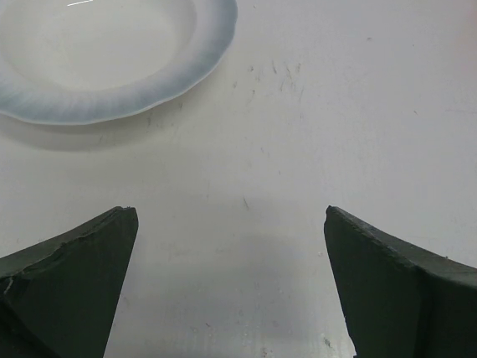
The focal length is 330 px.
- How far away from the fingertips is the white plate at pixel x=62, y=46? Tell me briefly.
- The fingertips are 0.214 m from the white plate at pixel x=62, y=46.
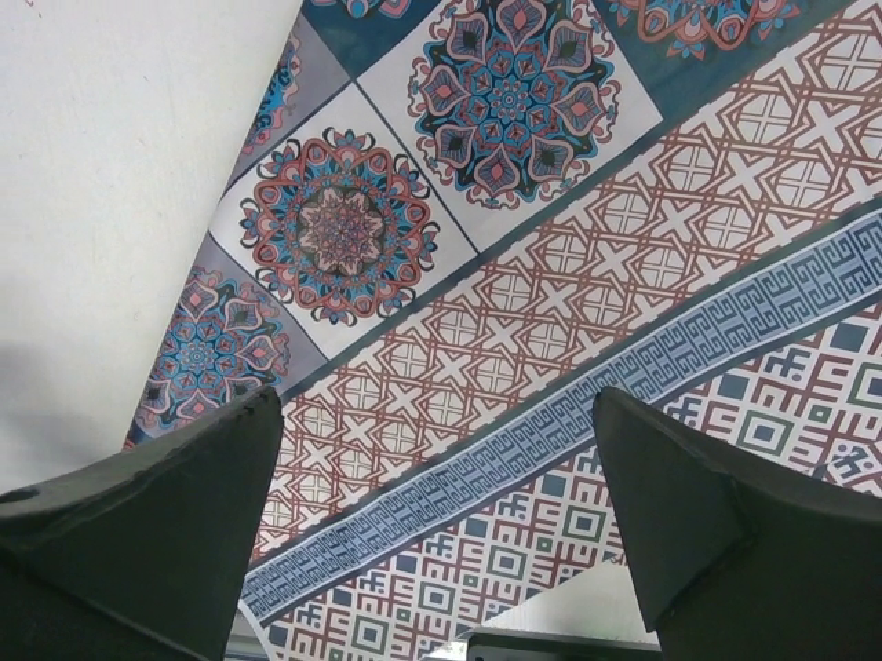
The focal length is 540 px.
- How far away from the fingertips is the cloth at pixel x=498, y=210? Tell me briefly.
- The fingertips are 0.162 m from the cloth at pixel x=498, y=210.
